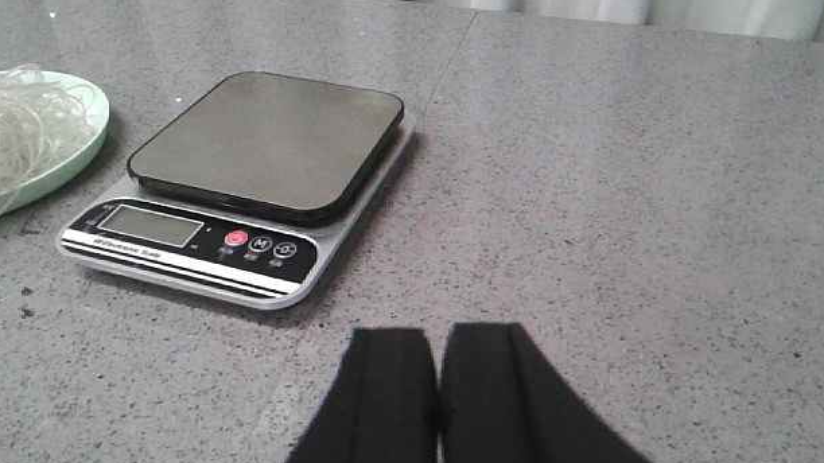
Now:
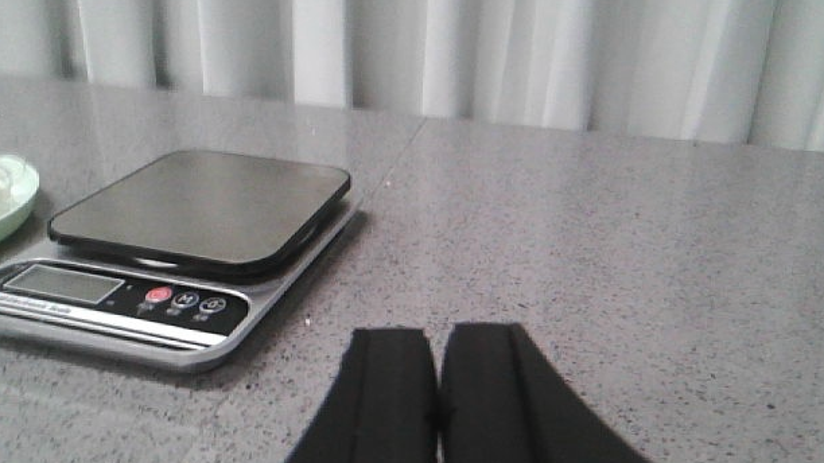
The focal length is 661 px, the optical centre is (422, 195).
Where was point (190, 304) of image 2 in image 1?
[265, 249]
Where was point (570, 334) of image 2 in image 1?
[613, 274]
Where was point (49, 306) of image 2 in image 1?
[140, 250]
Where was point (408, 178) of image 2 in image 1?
[459, 90]
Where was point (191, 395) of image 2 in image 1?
[273, 332]
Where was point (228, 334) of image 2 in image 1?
[301, 282]
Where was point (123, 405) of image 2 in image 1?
[215, 342]
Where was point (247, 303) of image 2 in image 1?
[315, 248]
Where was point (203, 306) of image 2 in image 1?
[277, 251]
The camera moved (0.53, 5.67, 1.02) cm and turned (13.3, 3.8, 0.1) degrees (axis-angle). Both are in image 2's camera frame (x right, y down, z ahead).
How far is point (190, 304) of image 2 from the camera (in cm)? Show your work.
In image 1: (265, 249)
Lens distortion: small
With the camera's turn undone = (265, 249) rotated by (-13.3, -3.8, -0.1) degrees = (209, 412)
Shift in y = 412 - 304 = 108 px
Pixels from centre = 412 - 195 = 217 px
Depth = (focal length * move down - pixels from centre * move ahead) / shift = (661 * 5.67 - 217 * 1.02) / 108 = (3747.87 - 221.34) / 108 = 3526.53 / 108 = 32.7 cm
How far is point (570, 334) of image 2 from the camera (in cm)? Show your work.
In image 1: (613, 274)
Lens distortion: small
With the camera's turn undone = (613, 274) rotated by (-13.3, -3.8, -0.1) degrees = (576, 434)
Shift in y = 434 - 334 = 100 px
Pixels from centre = 434 - 195 = 239 px
Depth = (focal length * move down - pixels from centre * move ahead) / shift = (661 * 5.67 - 239 * 1.02) / 100 = (3747.87 - 243.78) / 100 = 3504.09 / 100 = 35.0 cm
